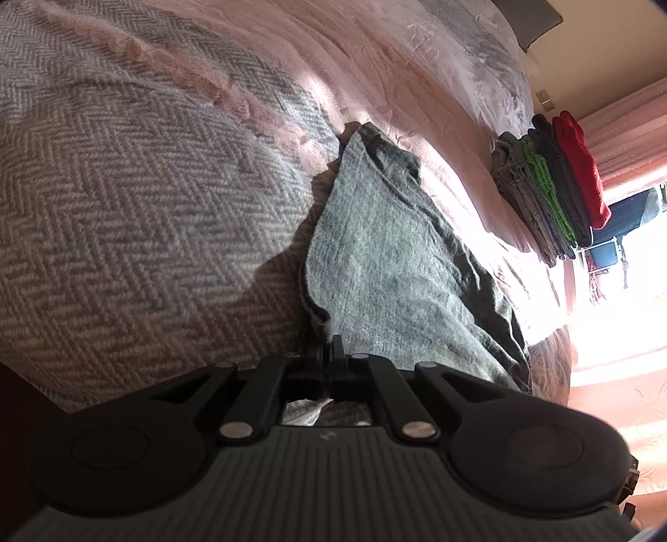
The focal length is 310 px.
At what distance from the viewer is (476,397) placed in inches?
3.00

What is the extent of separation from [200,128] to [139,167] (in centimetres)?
5.5

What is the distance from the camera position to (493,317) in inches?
13.40

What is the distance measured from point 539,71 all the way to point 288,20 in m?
1.957

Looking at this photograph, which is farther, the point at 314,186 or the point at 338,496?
the point at 314,186

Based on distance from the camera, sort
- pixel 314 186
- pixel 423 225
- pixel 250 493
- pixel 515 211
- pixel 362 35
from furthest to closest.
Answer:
pixel 515 211
pixel 362 35
pixel 423 225
pixel 314 186
pixel 250 493

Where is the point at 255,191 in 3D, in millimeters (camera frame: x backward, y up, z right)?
(-190, 49, -46)

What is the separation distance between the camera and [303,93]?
0.274 m

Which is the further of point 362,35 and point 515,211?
point 515,211

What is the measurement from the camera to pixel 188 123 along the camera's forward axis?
0.566 ft

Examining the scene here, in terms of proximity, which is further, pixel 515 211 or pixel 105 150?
pixel 515 211

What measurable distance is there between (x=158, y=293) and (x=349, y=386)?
0.318 ft

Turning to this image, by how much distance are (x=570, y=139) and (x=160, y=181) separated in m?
0.726

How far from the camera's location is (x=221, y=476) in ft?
0.152

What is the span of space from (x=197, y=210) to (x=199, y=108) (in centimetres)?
8.6

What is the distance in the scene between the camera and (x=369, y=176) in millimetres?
288

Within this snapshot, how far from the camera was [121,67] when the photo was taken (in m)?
0.165

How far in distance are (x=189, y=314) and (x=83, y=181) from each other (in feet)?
0.304

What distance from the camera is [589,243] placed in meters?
0.572

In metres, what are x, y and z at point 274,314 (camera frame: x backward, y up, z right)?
(-0.171, -0.025, -0.030)

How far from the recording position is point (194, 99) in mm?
191

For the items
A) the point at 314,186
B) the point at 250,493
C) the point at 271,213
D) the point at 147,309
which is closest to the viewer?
the point at 250,493

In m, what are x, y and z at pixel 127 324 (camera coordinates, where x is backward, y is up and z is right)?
(-0.120, -0.025, -0.091)
